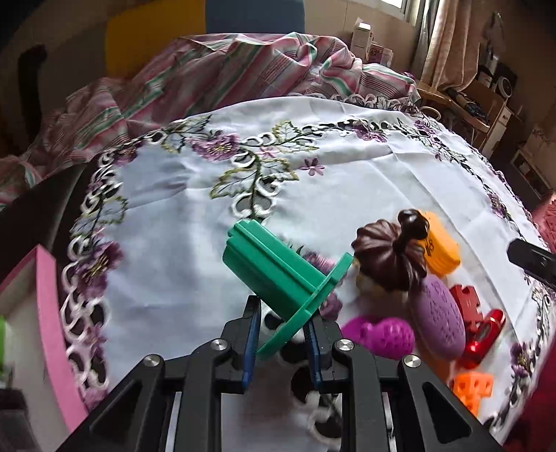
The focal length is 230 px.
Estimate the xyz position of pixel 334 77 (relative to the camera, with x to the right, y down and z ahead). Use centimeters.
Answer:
(11.4, -31.2, 38.2)

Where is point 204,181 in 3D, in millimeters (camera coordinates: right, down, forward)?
(-77, -47, 223)

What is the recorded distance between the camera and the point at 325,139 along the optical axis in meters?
0.292

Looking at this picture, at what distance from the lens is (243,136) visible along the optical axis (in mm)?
284

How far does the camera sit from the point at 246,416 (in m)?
0.098

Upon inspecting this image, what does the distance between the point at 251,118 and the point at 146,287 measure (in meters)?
0.275

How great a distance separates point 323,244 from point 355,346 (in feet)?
0.390

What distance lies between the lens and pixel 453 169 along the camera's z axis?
0.299 meters

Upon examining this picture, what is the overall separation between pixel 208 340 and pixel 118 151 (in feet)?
0.978

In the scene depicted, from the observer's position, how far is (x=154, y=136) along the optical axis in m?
0.277

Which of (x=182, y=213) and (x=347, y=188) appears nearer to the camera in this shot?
(x=182, y=213)

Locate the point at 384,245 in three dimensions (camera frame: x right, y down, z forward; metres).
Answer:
(0.075, 0.013, 0.146)

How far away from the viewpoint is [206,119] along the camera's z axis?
0.988 feet

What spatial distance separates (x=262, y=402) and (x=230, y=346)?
7.4 centimetres

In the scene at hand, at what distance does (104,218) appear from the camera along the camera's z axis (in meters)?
0.184

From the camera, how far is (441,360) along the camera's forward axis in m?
0.109

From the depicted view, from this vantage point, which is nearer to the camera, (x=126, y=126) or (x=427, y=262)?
(x=427, y=262)

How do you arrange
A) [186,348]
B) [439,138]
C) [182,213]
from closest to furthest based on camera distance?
[186,348] < [182,213] < [439,138]

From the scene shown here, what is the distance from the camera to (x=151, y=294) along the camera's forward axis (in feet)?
0.470

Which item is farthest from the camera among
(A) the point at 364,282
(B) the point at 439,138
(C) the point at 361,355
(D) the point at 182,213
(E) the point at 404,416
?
(B) the point at 439,138

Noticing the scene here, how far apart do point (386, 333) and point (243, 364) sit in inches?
3.26

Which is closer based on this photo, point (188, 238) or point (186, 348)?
point (186, 348)

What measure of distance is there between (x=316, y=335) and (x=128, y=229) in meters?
0.190
